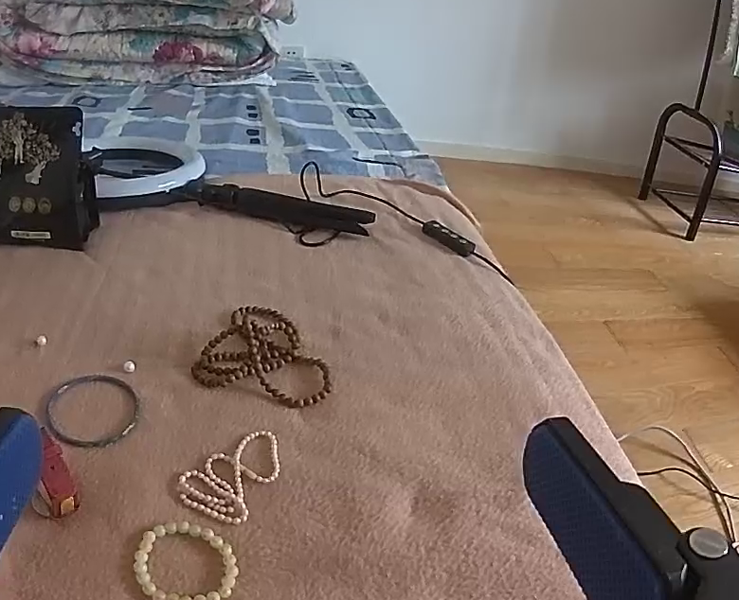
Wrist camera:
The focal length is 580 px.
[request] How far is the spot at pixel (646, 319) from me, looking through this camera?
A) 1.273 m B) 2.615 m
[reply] A)
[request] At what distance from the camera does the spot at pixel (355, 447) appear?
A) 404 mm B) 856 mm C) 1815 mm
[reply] A)
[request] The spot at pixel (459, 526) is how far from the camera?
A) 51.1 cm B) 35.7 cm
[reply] B)
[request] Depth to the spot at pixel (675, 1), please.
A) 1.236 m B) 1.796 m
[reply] B)
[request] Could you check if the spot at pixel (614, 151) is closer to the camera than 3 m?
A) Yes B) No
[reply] A)
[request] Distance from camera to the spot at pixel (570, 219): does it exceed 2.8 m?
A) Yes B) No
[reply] B)
